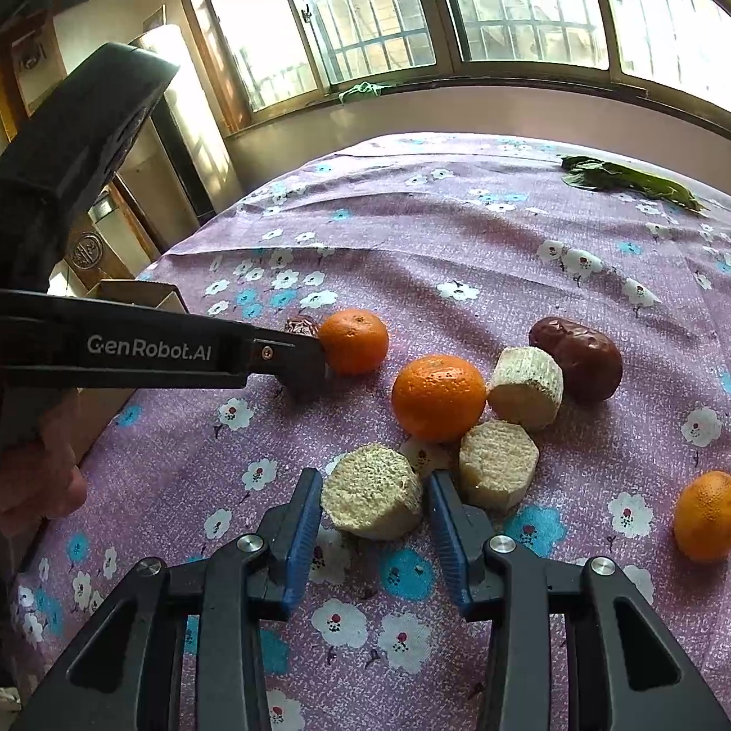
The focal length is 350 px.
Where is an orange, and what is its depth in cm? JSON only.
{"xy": [437, 392], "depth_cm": 12.1}
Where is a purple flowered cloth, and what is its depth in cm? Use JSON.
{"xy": [462, 239], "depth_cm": 23.9}
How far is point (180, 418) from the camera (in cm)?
18.6
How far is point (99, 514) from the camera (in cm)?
15.2
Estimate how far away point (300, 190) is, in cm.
40.6
